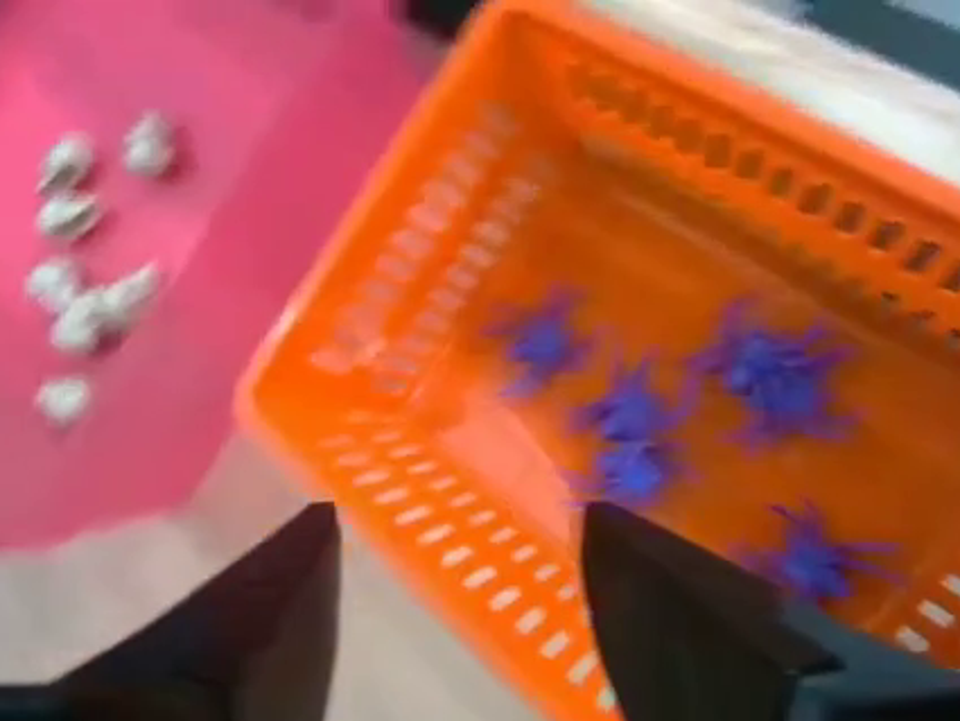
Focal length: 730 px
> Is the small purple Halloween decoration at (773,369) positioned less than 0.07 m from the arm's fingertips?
no
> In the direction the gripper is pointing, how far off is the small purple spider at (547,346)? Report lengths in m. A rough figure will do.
0.09 m
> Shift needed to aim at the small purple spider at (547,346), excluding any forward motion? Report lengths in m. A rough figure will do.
0.03 m to the right and 0.00 m up
